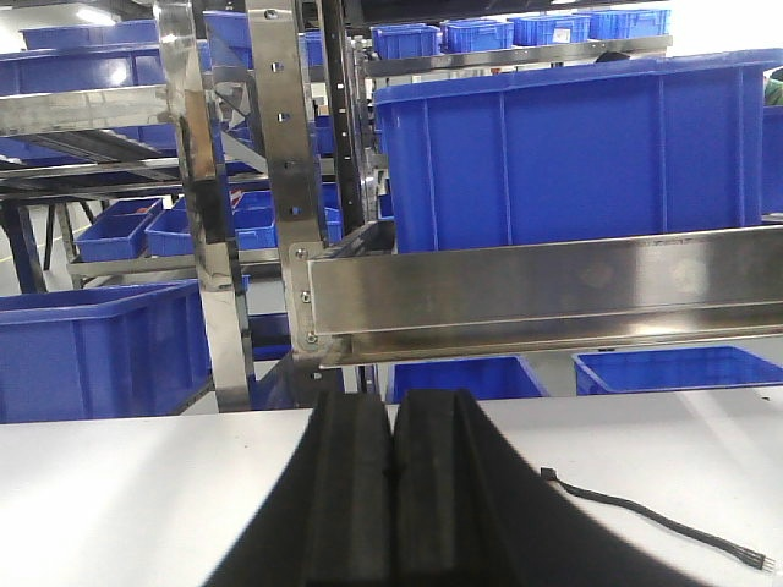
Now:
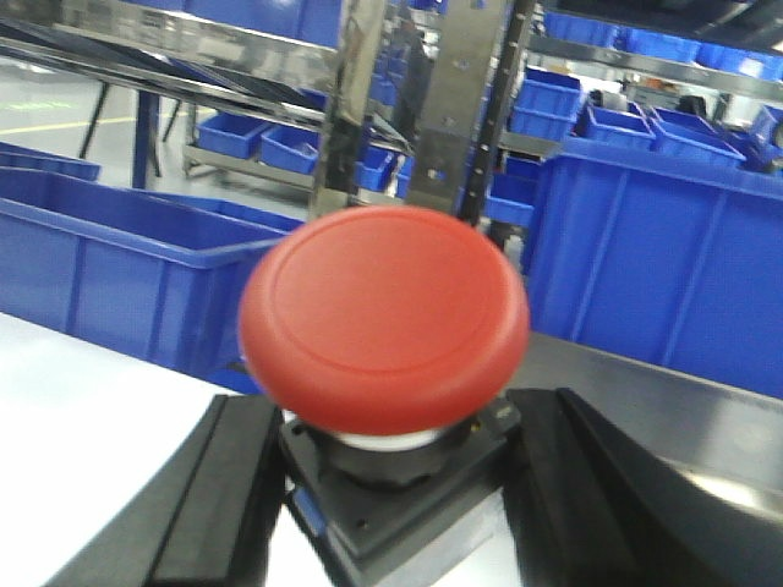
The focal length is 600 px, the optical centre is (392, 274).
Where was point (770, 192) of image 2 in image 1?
[529, 82]
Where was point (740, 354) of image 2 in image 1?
[561, 215]
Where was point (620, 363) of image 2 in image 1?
[476, 253]
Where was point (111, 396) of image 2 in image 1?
[60, 453]
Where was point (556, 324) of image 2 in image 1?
[419, 242]
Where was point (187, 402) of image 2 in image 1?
[134, 435]
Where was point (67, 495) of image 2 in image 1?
[44, 531]
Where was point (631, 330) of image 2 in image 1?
[476, 226]
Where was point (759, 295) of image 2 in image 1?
[556, 165]
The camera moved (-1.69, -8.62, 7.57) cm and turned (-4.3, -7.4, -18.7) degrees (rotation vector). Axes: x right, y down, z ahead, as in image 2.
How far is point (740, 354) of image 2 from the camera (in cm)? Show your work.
Match in image 1: (561, 215)
Lens distortion: small
With the camera's turn undone = (561, 215) rotated by (4.3, 7.4, 18.7) degrees = (667, 240)
Parallax in y = 240 − 354 = -114 px
Pixels from centre = 240 − 274 = -34 px
Depth = (focal length × move down − pixels from centre × move ahead) ÷ parallax = (600 × (-8.62) − (-34) × 7.57) ÷ (-114) = (-5172 − (-257.38)) ÷ (-114) = -4914.62 ÷ (-114) = 43.1 cm
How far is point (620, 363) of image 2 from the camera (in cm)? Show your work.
Match in image 1: (476, 253)
Lens distortion: small
With the camera's turn undone = (476, 253) rotated by (4.3, 7.4, 18.7) degrees = (566, 249)
Parallax in y = 249 − 363 = -114 px
Pixels from centre = 249 − 274 = -25 px
Depth = (focal length × move down − pixels from centre × move ahead) ÷ parallax = (600 × (-8.62) − (-25) × 7.57) ÷ (-114) = (-5172 − (-189.25)) ÷ (-114) = -4982.75 ÷ (-114) = 43.7 cm
